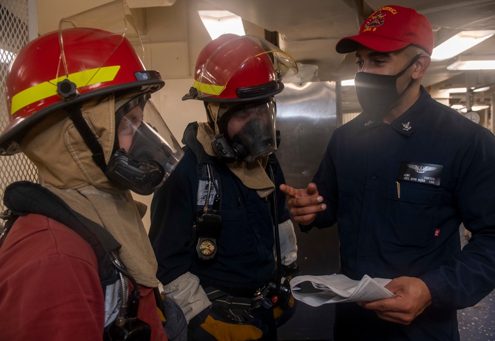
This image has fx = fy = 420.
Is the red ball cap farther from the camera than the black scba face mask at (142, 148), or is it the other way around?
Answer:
The red ball cap.
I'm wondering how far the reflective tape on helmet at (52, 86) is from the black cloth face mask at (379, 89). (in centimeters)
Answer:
79.9 centimetres.
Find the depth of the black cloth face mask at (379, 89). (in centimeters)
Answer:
113.6 centimetres.
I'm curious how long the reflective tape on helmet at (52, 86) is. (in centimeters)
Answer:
20.5 centimetres.
